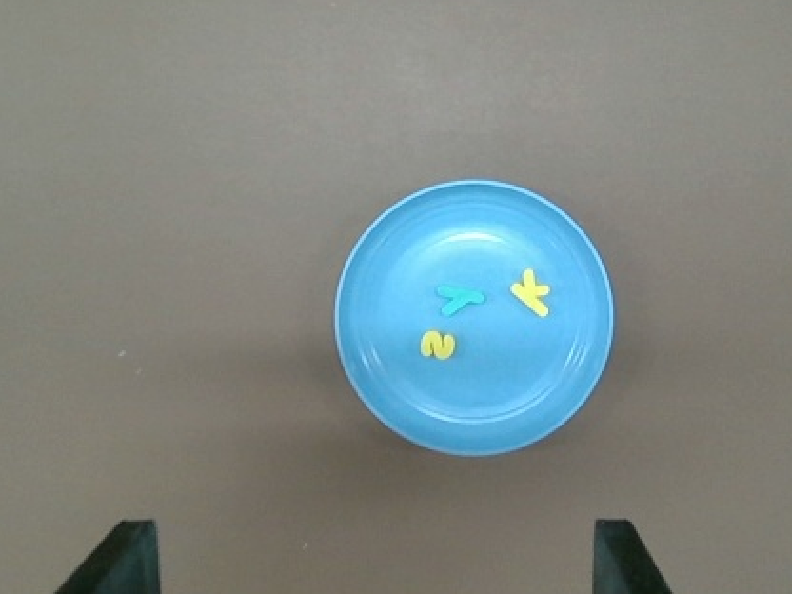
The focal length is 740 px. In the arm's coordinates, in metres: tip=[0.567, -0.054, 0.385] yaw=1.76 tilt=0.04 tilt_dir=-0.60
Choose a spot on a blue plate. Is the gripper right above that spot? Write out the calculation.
Blue plate: pixel (476, 301)
Spot straight below the gripper: (425, 283)
Error right in the image ≈ 0.037 m
Error up in the image ≈ -0.013 m
Image right, in the arm's axes = (cos(yaw), sin(yaw)) = (cos(1.76), sin(1.76)) = (-0.188, 0.982)
Image up, in the arm's axes = (-sin(yaw), cos(yaw)) = (-0.982, -0.188)
Move = error right * image right + error up * image up = 0.037 * (-0.188, 0.982) + (-0.013) * (-0.982, -0.188) = (0.006, 0.039) m
New position = tip + move = (0.567, -0.054) + (0.006, 0.039) = (0.573, -0.015) m
Distance to move = sqrt(0.006^2 + 0.039^2) = 0.039 m
Lined up (within 0.02 m)? 0.039 >= 0.02, so no
